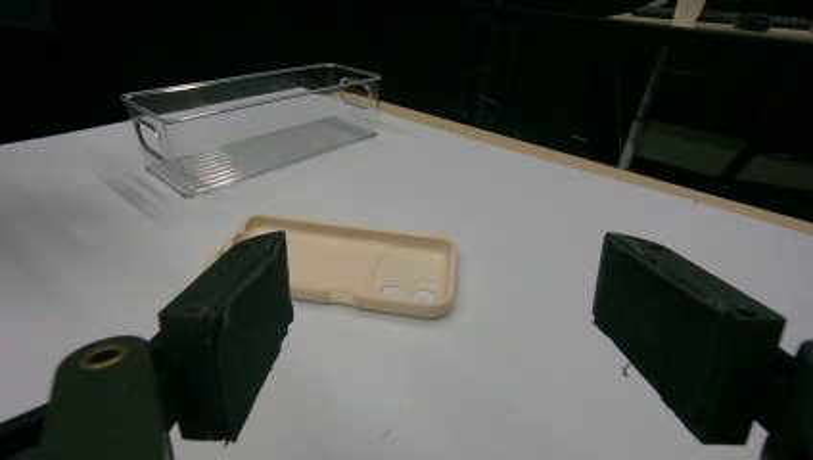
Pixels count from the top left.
If I'm looking through this camera, how far away is the tray at pixel (227,129) (centimeters)? Return JSON. -> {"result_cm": 38.0}
The tray at pixel (227,129), length end to end (centimeters)? Return JSON. -> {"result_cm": 25.6}
what depth is the beige case at
Answer in centimeters. Return JSON. -> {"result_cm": 30.0}
